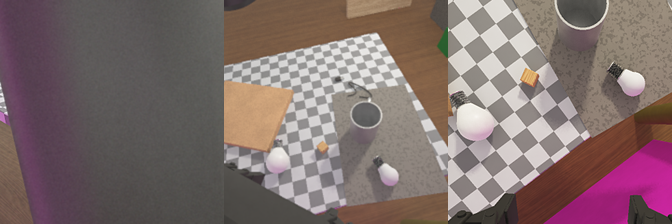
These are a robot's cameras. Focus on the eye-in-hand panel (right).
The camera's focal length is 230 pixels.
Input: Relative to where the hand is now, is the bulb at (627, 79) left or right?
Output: Right.
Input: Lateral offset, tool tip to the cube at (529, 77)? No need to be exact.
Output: Left by 0.09 m.
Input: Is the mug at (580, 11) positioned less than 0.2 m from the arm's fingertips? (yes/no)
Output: No.
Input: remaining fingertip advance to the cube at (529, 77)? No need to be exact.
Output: 0.30 m.
